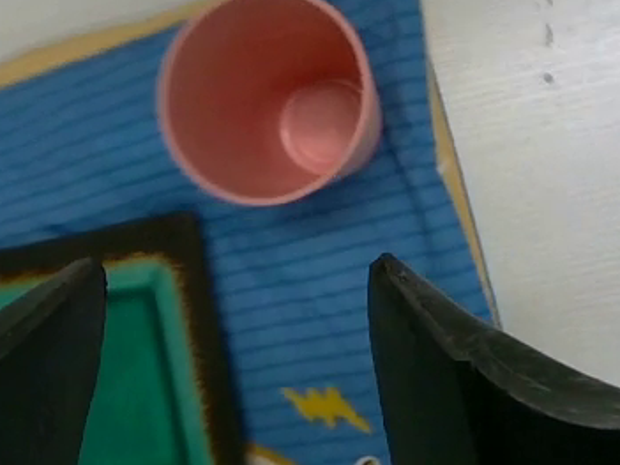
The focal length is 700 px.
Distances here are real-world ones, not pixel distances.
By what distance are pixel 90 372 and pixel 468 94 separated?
0.30m

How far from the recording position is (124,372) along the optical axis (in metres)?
0.43

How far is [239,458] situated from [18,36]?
313 millimetres

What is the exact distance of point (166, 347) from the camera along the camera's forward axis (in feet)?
1.39

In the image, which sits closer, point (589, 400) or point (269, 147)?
point (589, 400)

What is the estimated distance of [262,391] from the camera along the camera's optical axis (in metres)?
0.42

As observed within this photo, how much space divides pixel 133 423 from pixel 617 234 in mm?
298

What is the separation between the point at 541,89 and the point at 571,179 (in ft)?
0.16

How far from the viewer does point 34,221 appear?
44.6cm

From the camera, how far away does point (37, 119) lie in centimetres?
44.2

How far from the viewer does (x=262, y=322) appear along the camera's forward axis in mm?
415

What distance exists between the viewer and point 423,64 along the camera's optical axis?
371 millimetres

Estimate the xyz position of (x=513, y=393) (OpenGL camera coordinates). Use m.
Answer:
(0.022, -0.017, -0.079)

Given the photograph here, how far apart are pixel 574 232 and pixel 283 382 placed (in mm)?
181

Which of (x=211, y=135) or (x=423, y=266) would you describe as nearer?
(x=211, y=135)

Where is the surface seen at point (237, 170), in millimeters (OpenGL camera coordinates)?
(-33, 28, -312)

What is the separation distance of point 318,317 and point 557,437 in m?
0.35

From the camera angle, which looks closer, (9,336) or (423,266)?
(9,336)

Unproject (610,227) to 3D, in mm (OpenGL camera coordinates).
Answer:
(152, 3, -365)

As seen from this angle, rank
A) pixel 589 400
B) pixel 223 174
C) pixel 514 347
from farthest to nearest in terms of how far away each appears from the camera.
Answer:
1. pixel 223 174
2. pixel 514 347
3. pixel 589 400

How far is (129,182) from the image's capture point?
42.4 cm

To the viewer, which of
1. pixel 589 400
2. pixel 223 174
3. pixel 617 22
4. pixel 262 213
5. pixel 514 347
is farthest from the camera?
pixel 262 213

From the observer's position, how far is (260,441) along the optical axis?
16.53 inches
